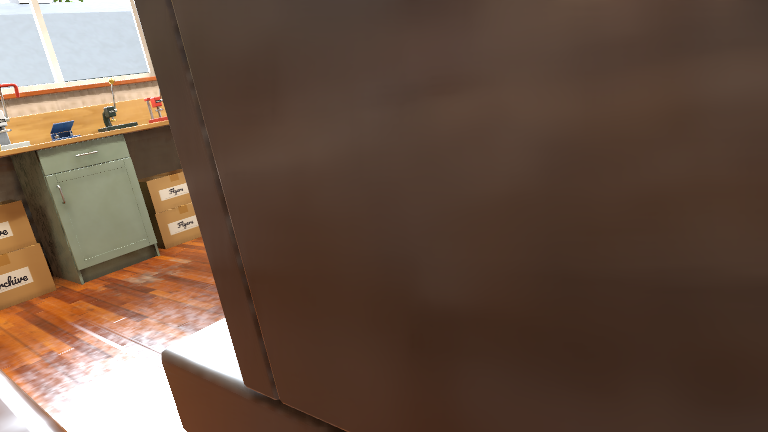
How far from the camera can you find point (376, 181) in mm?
104

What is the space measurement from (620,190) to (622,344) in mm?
25

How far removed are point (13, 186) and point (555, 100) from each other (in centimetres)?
408.7

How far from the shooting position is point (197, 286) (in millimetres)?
2684

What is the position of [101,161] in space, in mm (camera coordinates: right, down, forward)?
(-1737, -335, 3199)

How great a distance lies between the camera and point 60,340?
2304 mm

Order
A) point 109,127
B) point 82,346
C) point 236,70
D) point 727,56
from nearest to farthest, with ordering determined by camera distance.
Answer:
point 727,56, point 236,70, point 82,346, point 109,127

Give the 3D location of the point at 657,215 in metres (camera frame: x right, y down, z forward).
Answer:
(0.037, 0.000, 0.071)

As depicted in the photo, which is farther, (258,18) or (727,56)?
(258,18)

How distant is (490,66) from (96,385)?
6.874ft

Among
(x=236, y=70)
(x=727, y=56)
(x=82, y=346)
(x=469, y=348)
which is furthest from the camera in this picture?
(x=82, y=346)

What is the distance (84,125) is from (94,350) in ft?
6.924

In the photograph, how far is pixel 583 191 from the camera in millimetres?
77

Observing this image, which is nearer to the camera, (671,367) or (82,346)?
(671,367)

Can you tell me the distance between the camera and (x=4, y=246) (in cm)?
297.2

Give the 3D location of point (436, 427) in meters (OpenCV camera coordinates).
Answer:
(0.012, 0.047, 0.115)

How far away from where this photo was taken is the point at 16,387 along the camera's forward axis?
0.096 metres

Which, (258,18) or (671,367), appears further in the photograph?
(258,18)

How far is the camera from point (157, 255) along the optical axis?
11.453 feet

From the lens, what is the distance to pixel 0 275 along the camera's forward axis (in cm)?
294.9

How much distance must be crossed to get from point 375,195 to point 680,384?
0.201 feet

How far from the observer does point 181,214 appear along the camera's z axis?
146.66 inches

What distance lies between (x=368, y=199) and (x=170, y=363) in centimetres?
15.2
